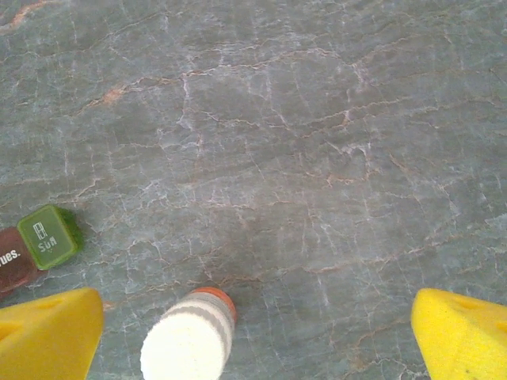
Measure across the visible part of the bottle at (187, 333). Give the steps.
True span ≈ 4.7 cm
Opposite edges: (147, 333), (233, 333)
Span in the image = 233 − 147 = 86 px
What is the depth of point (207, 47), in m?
0.266
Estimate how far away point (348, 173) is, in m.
0.249
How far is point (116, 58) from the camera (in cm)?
26.3
